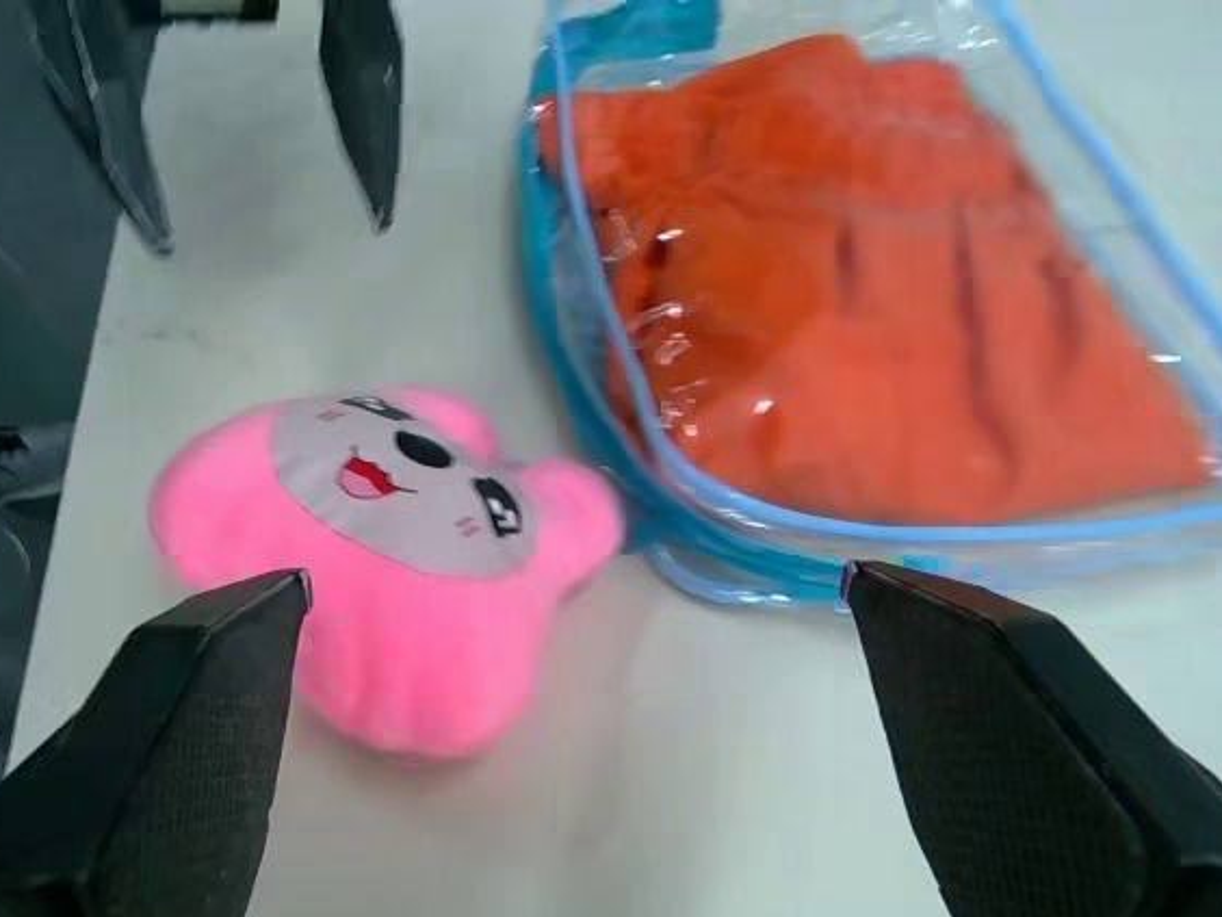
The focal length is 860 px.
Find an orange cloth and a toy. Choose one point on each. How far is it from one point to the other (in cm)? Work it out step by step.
Orange cloth: pixel (876, 337), depth ≈ 24.5 cm
Toy: pixel (438, 551), depth ≈ 17.5 cm
Gap in the image plane ≈ 13.1 cm
Depth gap = 24.5 - 17.5 = 7.0 cm
Distance = √(gap in the image plane² + depth gap²) = √(13.1² + 7.0²) = 14.9 cm
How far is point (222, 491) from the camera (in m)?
0.177
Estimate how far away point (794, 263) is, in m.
0.257
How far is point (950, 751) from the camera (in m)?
0.079
